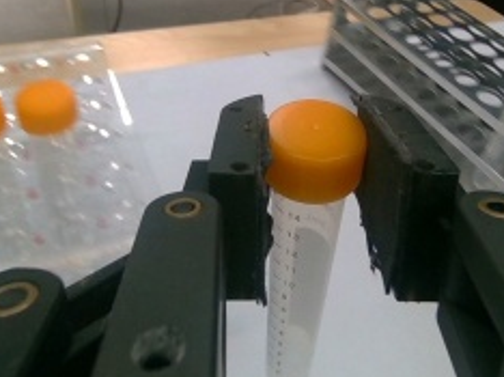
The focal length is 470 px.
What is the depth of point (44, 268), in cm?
17.0
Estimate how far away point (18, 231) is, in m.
0.183
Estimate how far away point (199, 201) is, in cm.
7.2
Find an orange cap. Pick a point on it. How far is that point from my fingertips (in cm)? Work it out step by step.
Where the fingertips would meet: pixel (303, 137), depth ≈ 11.2 cm
Orange cap: pixel (317, 138), depth ≈ 9.5 cm
Forward = object depth − fingertip depth = 9.5 − 11.2 = -1.7 cm
Right of the fingertips ≈ 0.1 cm
Down from the fingertips ≈ 0.0 cm
Straight-line distance = √(forward² + right² + down²) = √((-1.7)² + 0.1² + 0.0²) = 1.7 cm
